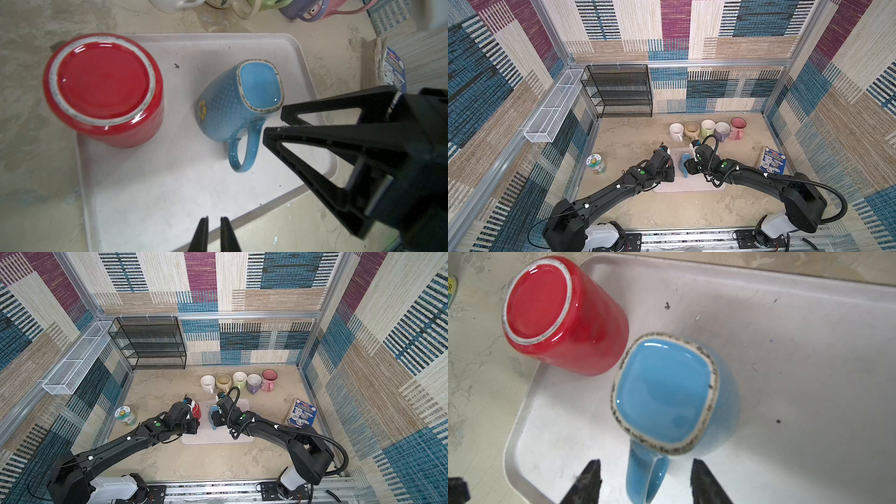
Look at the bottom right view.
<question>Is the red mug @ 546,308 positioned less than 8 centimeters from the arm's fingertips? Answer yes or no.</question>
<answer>no</answer>
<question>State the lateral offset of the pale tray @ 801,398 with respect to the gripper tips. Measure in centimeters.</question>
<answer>right by 12.4</answer>
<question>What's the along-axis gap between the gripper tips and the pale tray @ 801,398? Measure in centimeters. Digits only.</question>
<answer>7.4</answer>
